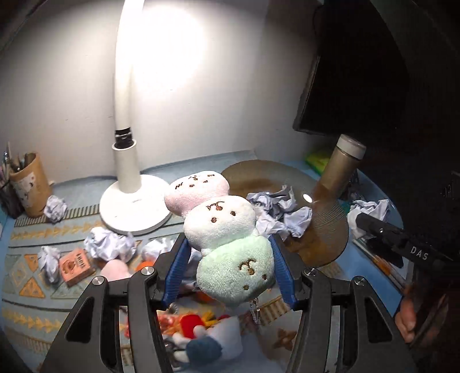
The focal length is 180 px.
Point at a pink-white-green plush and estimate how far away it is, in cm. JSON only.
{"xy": [187, 192], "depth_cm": 13.2}
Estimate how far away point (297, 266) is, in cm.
8.2
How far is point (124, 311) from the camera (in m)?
0.168
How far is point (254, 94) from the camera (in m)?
0.377
